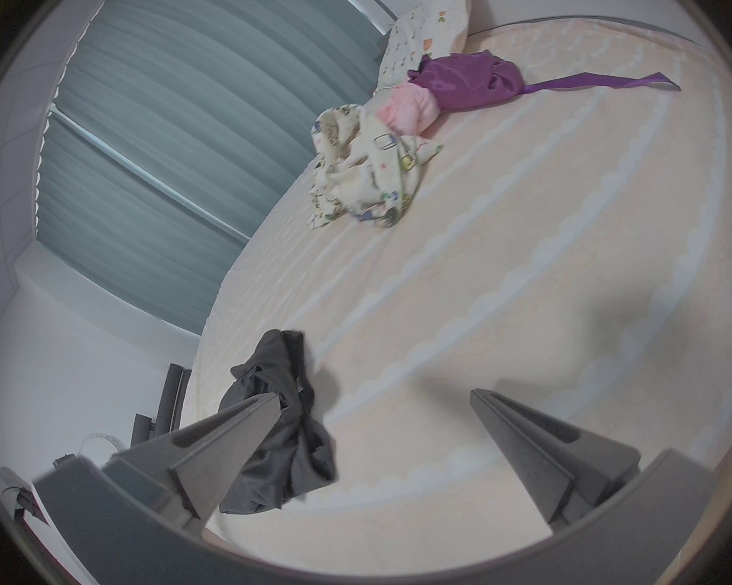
Q: So how far away from us is the point at column 197, row 198 in this picture? A rough figure will do. Write numbers in words.
A: one hundred twenty-seven centimetres
Q: How much farther than the point at column 383, row 302 is the point at column 234, row 273 from the camera? A rough figure will do. Write numbers in words.
A: ninety centimetres
Q: I'd like the distance from the camera to the point at column 441, row 166. A rough figure will do. Write numbers in words.
A: twenty-three centimetres
Q: Compare the depth of the point at column 415, row 207 and the point at column 213, row 267; which is closer to the camera?
A: the point at column 415, row 207
